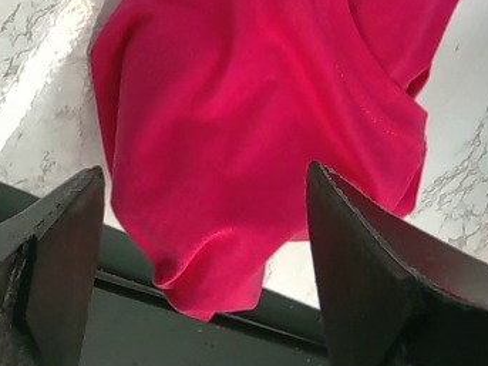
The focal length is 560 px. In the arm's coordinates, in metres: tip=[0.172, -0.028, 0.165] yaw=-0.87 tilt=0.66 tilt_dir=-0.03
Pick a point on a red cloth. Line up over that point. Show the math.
Red cloth: pixel (272, 51)
Where the gripper would land: (57, 33)
Offset right in the picture ≈ 0.097 m
Offset up in the picture ≈ -0.010 m
Picture right, in the arm's axes = (cos(yaw), sin(yaw)) = (cos(-0.87), sin(-0.87)) = (0.645, -0.764)
Picture up, in the arm's axes = (-sin(yaw), cos(yaw)) = (0.764, 0.645)
Move = offset right × picture right + offset up × picture up = 0.097 × (0.645, -0.764) + (-0.010) × (0.764, 0.645) = (0.055, -0.081) m
Target = tip + move = (0.172, -0.028) + (0.055, -0.081) = (0.227, -0.109) m
Length of the move = √(0.055² + (-0.081)²) = 0.098 m
Already lined up (within 0.02 m)? 0.098 ≥ 0.02, so no
